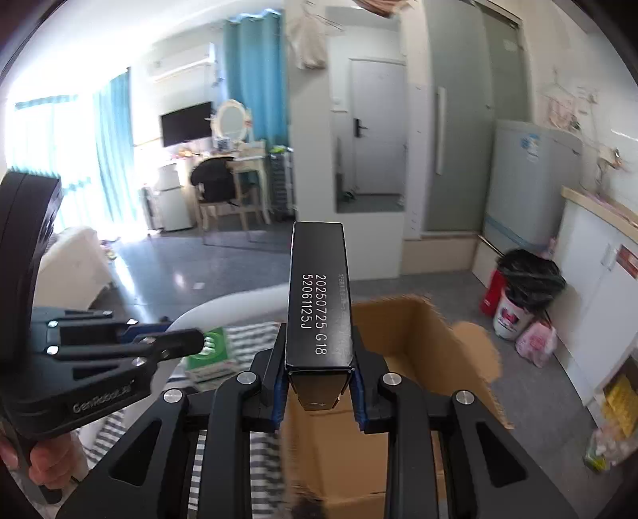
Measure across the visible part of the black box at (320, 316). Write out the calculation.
True span ≈ 2.3 cm
Edge pixels: (288, 316), (350, 316)
Apparent span = 350 − 288 = 62 px
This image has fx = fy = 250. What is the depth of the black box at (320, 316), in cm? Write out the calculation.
Distance = focal length × true span / apparent span = 250 × 2.3 / 62 = 9.3 cm
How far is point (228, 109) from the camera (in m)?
2.092
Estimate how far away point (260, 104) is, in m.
2.135
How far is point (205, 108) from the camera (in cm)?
207.5
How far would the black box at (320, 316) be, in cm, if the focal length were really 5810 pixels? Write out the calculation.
Distance = focal length × true span / apparent span = 5810 × 2.3 / 62 = 215.5 cm
